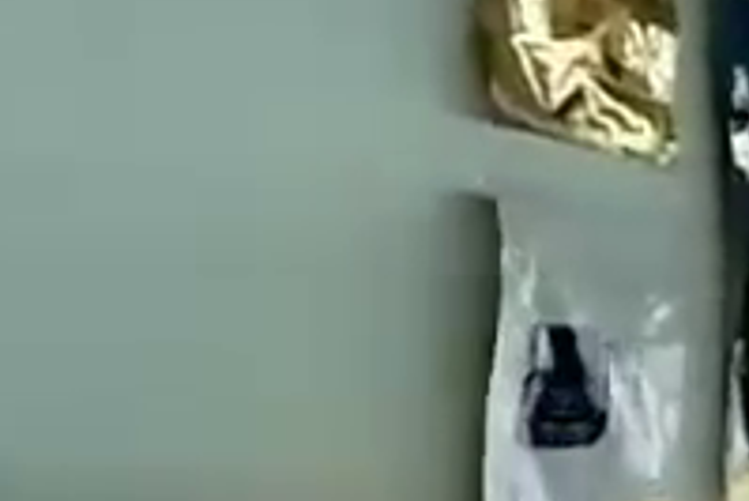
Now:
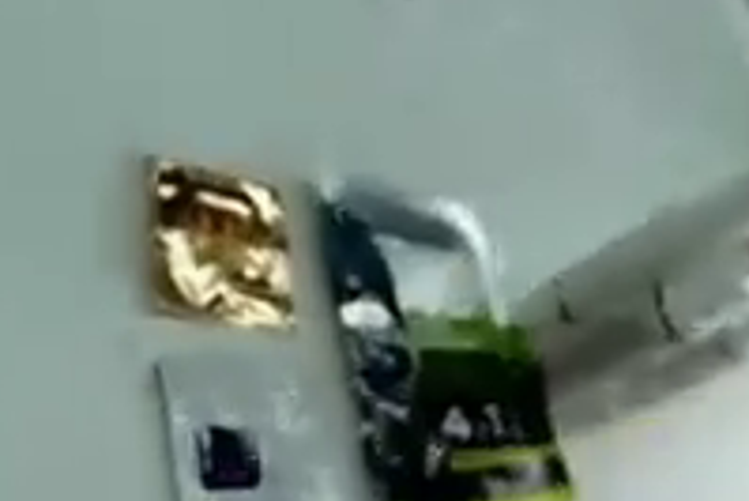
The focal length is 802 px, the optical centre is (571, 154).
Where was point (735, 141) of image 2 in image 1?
out of view
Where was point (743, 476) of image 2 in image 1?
out of view
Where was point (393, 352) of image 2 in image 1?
out of view
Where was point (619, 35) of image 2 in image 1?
out of view
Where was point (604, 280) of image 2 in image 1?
out of view
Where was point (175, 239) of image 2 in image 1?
out of view
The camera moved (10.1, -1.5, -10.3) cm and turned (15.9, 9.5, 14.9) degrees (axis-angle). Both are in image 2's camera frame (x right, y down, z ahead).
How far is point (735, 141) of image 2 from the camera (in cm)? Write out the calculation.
In image 1: out of view, so can't triangulate
Depth ≈ 88.2 cm
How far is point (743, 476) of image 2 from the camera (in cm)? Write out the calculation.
In image 1: out of view, so can't triangulate
Depth ≈ 49.8 cm
